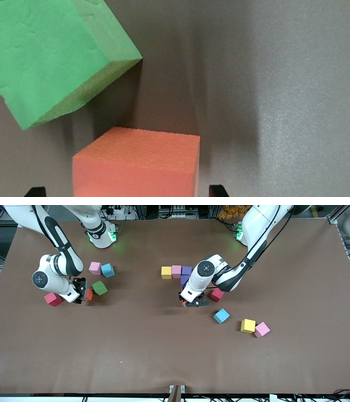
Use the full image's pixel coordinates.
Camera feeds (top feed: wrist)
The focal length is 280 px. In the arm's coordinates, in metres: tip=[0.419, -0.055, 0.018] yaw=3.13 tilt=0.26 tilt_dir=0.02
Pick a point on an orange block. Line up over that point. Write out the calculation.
Orange block: pixel (134, 195)
Spot straight below the gripper: (128, 189)
Offset right in the picture ≈ 0.014 m
Offset up in the picture ≈ 0.016 m (measured parallel to the ground, though from here the point appears below the landing spot)
Picture right, in the arm's axes = (cos(yaw), sin(yaw)) = (cos(3.13), sin(3.13)) = (-1.000, 0.012)
Picture up, in the arm's axes = (-sin(yaw), cos(yaw)) = (-0.012, -1.000)
Move = offset right × picture right + offset up × picture up = 0.014 × (-1.000, 0.012) + 0.016 × (-0.012, -1.000) = (-0.014, -0.016) m
Goal = tip + move = (0.419, -0.055) + (-0.014, -0.016) = (0.405, -0.071) m
Distance to move = √((-0.014)² + (-0.016)²) = 0.021 m
Lined up before the move (within 0.02 m)? 0.021 ≥ 0.02, so no
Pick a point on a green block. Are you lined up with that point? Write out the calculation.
Green block: pixel (53, 42)
Spot straight below the gripper: (128, 189)
Offset right in the picture ≈ -0.023 m
Offset up in the picture ≈ 0.086 m
Picture right, in the arm's axes = (cos(yaw), sin(yaw)) = (cos(3.13), sin(3.13)) = (-1.000, 0.012)
Picture up, in the arm's axes = (-sin(yaw), cos(yaw)) = (-0.012, -1.000)
Move = offset right × picture right + offset up × picture up = -0.023 × (-1.000, 0.012) + 0.086 × (-0.012, -1.000) = (0.022, -0.086) m
Goal = tip + move = (0.419, -0.055) + (0.022, -0.086) = (0.441, -0.141) m
Distance to move = √(0.022² + (-0.086)²) = 0.089 m
Lined up (within 0.02 m)? 0.089 ≥ 0.02, so no
